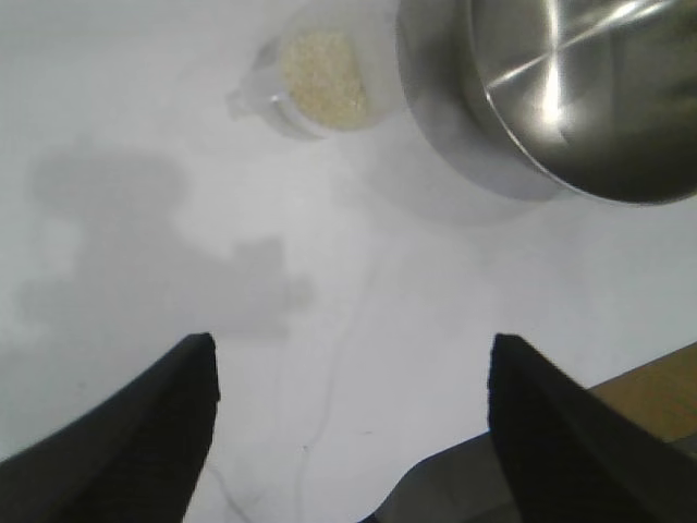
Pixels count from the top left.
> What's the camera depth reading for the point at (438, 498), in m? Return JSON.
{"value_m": 0.406}
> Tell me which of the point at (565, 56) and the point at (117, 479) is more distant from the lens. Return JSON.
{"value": "point at (565, 56)"}
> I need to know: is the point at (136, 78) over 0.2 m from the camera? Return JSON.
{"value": true}
